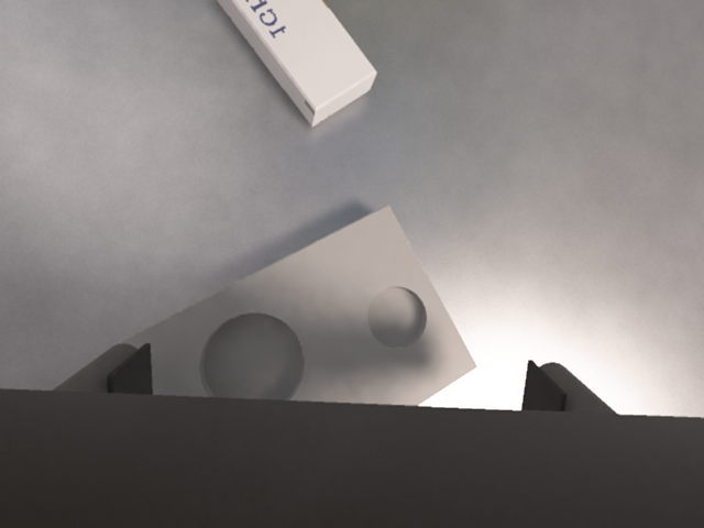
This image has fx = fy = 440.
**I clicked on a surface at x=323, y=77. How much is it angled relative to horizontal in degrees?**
0

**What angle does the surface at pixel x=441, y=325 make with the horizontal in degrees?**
0

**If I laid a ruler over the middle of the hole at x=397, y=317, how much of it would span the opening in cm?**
2.1

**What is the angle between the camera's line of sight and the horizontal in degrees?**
77

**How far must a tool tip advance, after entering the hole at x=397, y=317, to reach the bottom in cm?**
0.5

